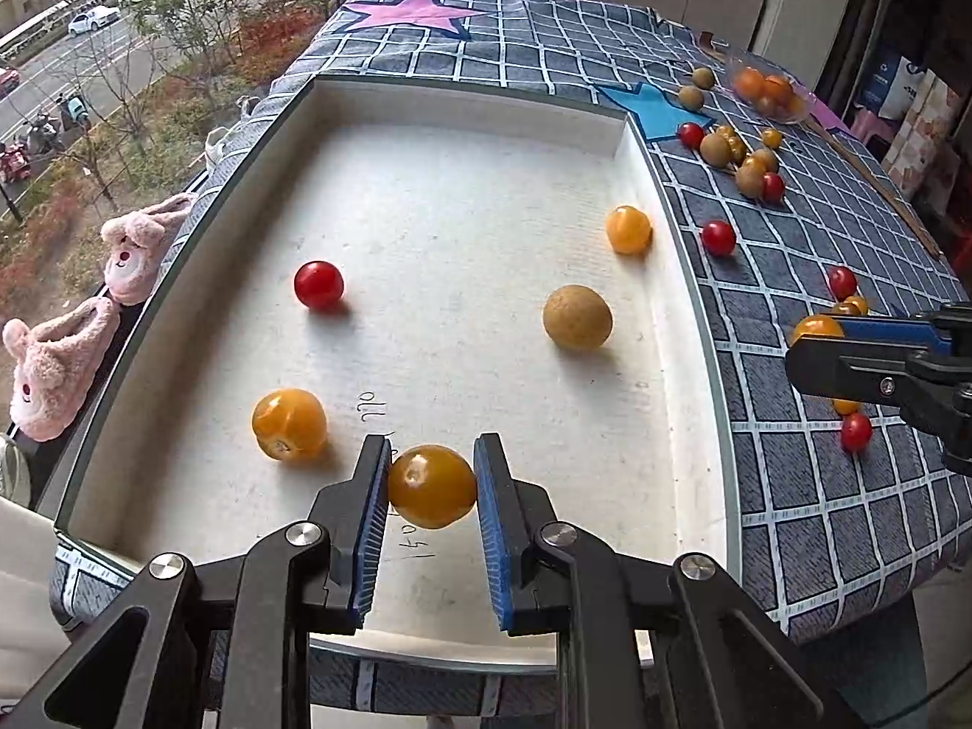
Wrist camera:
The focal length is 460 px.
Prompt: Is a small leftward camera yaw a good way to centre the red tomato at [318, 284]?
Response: Yes

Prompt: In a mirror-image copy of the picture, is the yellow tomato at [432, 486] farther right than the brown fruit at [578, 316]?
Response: Yes

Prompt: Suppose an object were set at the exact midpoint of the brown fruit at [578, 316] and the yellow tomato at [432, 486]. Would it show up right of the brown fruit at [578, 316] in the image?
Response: No

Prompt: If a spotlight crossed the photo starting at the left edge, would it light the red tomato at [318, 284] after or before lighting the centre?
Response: Before

